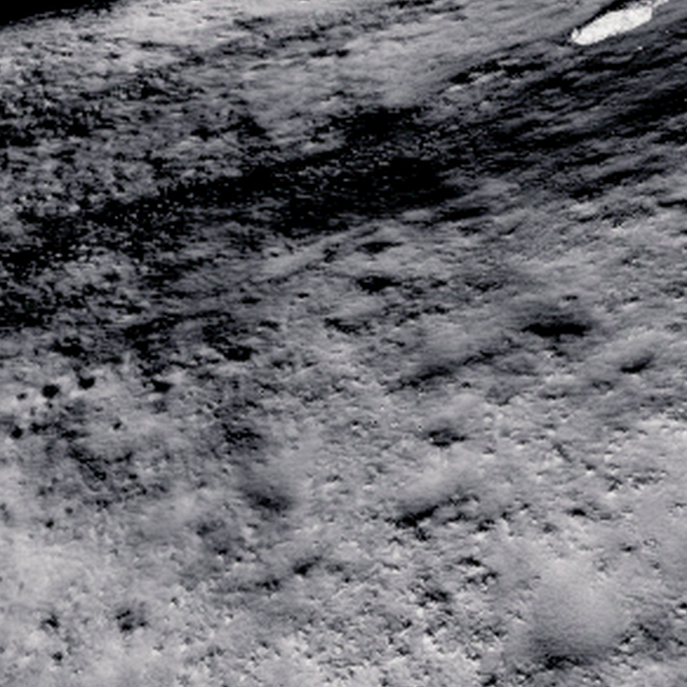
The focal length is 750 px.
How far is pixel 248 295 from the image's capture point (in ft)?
48.7

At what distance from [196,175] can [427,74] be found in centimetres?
763

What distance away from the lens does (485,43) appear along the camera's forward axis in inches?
837

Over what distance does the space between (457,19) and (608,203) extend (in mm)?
17289

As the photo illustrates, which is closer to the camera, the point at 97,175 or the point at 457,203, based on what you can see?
the point at 457,203

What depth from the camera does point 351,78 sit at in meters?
25.2

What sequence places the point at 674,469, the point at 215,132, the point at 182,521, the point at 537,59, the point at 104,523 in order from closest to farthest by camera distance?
the point at 674,469 → the point at 182,521 → the point at 104,523 → the point at 537,59 → the point at 215,132

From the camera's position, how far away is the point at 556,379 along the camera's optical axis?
27.7 ft

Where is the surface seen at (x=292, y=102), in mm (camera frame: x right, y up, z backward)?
(-1682, 8483, -25662)

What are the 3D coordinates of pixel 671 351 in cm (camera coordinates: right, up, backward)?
(351, -7, -774)

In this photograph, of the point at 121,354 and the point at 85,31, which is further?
the point at 85,31

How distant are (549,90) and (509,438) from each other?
10.2m

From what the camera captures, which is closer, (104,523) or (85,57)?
(104,523)

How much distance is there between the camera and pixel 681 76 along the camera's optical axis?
12490 mm

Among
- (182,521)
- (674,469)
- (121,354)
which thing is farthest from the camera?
(121,354)

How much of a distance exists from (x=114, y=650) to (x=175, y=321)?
7.24 meters

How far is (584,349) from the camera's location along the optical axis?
28.1 ft

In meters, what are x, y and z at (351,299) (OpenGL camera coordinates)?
(0.20, 0.79, -12.55)

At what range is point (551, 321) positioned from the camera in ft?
30.4

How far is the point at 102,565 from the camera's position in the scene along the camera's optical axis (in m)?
10.6

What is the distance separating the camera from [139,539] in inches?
419

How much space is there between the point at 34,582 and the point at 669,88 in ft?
41.1

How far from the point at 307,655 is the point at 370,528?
136 centimetres
